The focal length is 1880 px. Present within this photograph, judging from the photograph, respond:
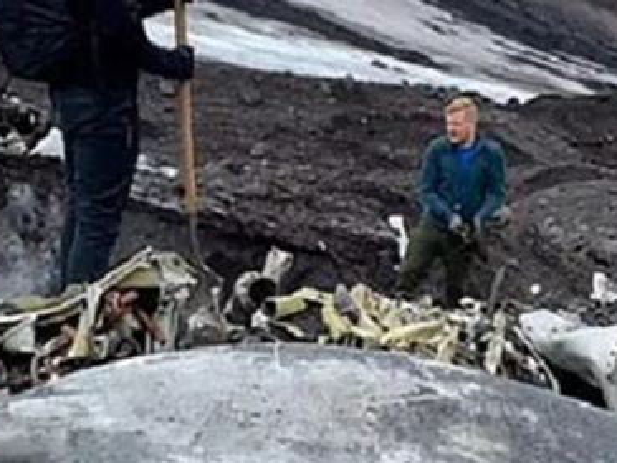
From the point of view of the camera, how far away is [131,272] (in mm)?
4664

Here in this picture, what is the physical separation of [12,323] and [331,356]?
4.15 feet

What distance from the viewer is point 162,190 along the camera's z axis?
30.9 feet

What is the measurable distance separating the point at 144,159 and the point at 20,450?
26.7ft

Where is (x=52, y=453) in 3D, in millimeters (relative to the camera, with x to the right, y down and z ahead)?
(-494, 430, 3601)

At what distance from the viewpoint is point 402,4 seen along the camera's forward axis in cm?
2492

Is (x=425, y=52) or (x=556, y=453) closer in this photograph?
(x=556, y=453)

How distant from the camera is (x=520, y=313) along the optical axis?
704cm

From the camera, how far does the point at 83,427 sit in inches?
142

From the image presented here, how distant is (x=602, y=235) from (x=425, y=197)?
15.8ft

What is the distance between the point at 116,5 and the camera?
550 centimetres

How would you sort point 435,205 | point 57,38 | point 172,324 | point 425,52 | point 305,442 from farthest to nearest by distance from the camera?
point 425,52 → point 435,205 → point 57,38 → point 172,324 → point 305,442

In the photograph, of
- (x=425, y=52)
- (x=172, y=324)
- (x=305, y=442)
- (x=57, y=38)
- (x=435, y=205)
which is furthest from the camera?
(x=425, y=52)

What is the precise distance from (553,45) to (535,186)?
10437mm

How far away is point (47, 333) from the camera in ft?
15.3

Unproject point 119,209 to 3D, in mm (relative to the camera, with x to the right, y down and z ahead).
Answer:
(-600, -71, 5962)

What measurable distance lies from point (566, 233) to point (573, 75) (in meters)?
10.7

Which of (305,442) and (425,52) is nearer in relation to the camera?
(305,442)

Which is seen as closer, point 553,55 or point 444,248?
point 444,248

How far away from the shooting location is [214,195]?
10.2m

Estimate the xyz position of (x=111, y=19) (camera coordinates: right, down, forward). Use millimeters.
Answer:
(-580, -627, 5523)

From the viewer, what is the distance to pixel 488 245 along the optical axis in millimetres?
9166

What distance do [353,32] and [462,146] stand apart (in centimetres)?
1467
